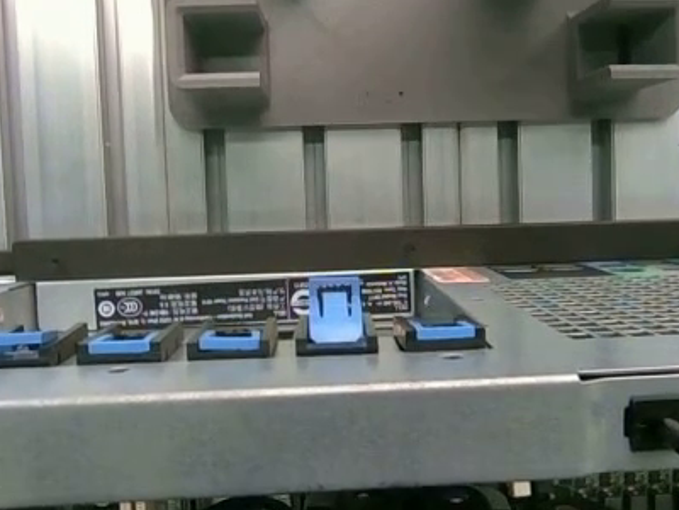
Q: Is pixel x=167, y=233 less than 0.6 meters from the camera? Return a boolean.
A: true
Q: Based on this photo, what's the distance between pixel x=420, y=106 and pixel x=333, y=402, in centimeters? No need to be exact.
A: 19 centimeters
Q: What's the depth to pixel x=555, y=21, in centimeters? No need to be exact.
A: 26 centimeters
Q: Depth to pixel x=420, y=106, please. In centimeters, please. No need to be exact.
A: 27 centimeters
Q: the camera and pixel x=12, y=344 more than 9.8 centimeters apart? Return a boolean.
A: true
